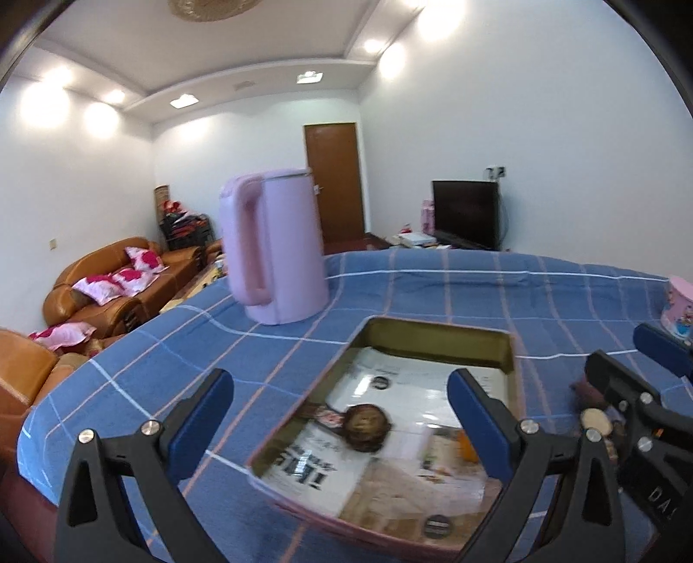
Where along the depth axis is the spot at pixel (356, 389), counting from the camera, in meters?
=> 0.229
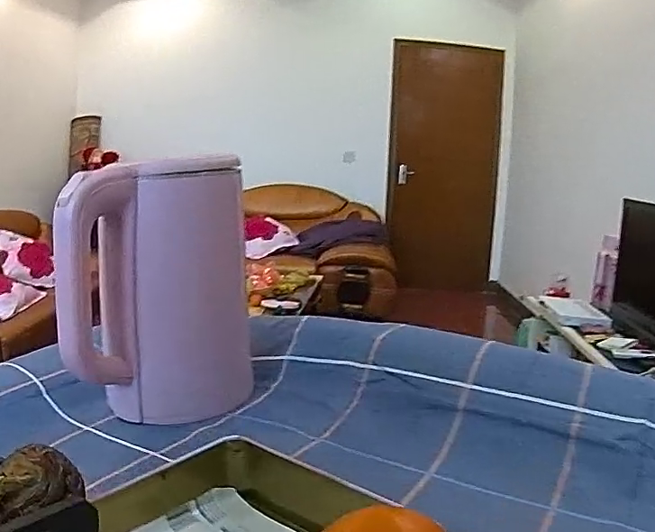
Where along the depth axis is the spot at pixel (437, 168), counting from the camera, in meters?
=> 4.310
